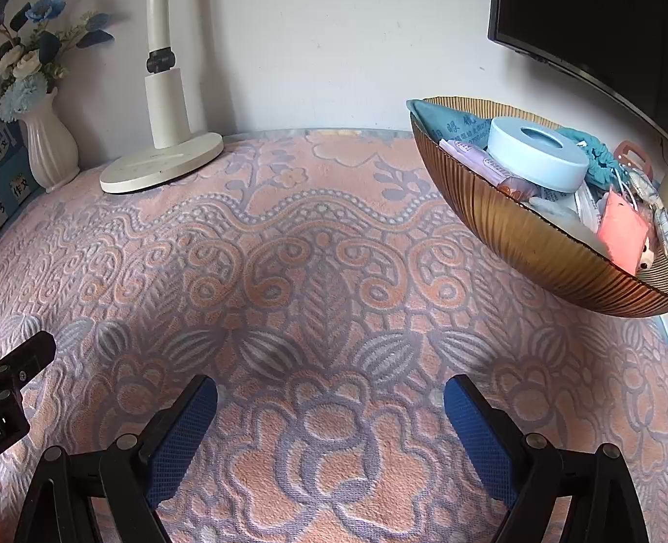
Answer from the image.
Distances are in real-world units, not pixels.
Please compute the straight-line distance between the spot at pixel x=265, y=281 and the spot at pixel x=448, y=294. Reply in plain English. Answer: The direct distance between the spot at pixel x=265, y=281 and the spot at pixel x=448, y=294 works out to 10.5 centimeters.
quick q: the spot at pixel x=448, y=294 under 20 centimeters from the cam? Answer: Yep.
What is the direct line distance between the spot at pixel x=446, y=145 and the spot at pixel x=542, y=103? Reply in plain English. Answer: Between the spot at pixel x=446, y=145 and the spot at pixel x=542, y=103, the distance is 37.0 centimeters.
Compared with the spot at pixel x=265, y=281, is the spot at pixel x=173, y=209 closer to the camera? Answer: Nope.
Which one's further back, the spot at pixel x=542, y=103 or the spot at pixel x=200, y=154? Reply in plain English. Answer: Of the pair the spot at pixel x=542, y=103 and the spot at pixel x=200, y=154, the one farther out is the spot at pixel x=542, y=103.
